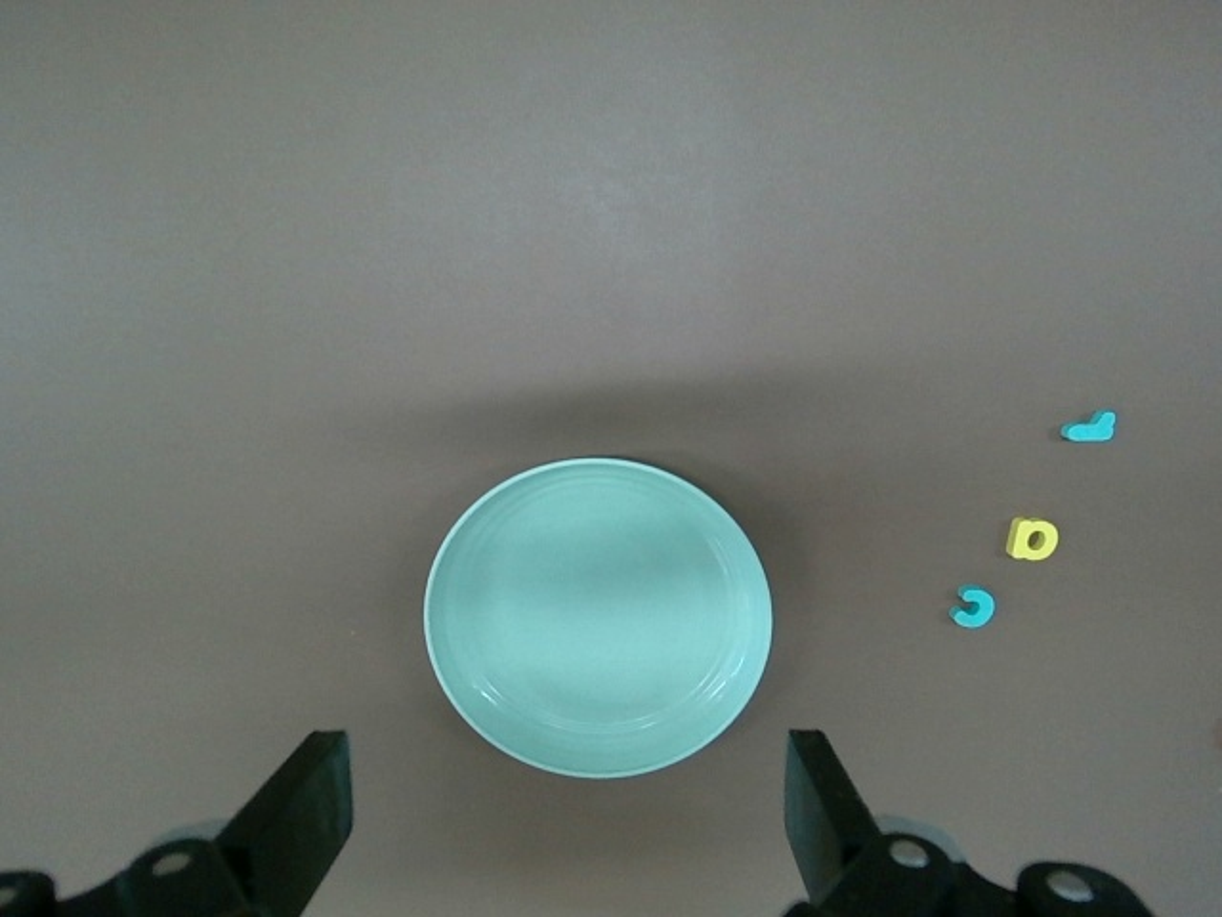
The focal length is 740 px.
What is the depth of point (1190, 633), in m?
0.444
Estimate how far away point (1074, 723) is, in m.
0.460
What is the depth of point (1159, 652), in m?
0.448
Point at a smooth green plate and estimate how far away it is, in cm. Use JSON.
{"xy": [600, 606], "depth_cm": 43.9}
